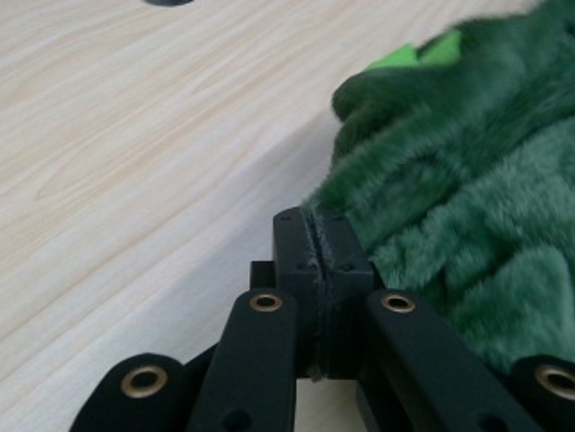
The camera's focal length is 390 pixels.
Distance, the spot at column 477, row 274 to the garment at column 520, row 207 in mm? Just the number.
22
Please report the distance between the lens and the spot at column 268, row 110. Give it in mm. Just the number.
220
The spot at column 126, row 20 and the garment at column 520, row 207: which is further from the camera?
spot at column 126, row 20
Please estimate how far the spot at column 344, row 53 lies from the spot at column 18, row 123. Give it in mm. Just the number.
194
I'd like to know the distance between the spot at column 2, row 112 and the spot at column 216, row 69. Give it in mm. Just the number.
120
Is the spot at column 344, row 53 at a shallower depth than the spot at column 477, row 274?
No
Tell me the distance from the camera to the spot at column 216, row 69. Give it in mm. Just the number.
234
